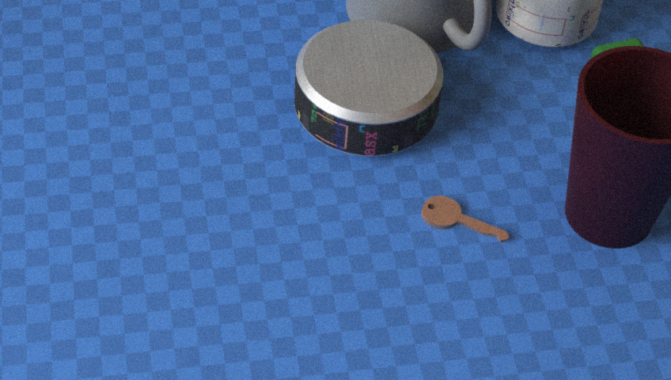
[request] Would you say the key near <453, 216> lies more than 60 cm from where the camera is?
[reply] Yes.
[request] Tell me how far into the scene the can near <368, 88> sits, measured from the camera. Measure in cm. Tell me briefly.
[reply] Somewhere near 76.0 cm.
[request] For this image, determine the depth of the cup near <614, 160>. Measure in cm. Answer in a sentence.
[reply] It's roughly 67.8 cm from the lens.
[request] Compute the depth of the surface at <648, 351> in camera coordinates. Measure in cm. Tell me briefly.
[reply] 69.4 cm.
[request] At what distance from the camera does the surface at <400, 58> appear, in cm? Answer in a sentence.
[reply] Its depth is about 77.7 cm.
